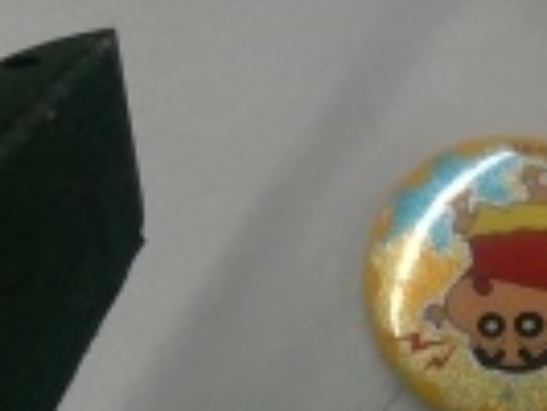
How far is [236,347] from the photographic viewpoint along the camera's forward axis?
13.8 centimetres

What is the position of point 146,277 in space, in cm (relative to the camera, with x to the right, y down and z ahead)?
(-1.9, 1.1, 14.2)

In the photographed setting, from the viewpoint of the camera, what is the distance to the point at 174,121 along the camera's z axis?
0.146 metres

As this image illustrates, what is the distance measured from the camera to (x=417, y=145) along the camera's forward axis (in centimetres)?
14.0

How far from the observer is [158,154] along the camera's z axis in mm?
146

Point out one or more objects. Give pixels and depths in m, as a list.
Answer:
- round cartoon badge (516,285): 0.128 m

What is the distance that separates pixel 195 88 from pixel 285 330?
0.041 metres

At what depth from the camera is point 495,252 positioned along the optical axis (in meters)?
0.130

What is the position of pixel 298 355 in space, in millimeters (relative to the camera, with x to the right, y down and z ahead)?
(4, 22, 137)

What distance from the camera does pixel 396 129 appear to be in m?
0.141

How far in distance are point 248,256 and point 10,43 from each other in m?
0.053

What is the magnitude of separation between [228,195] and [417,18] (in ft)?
0.138

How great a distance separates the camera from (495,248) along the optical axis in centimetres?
13.0

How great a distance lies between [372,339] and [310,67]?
0.146 ft

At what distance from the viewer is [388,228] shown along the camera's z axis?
0.437ft
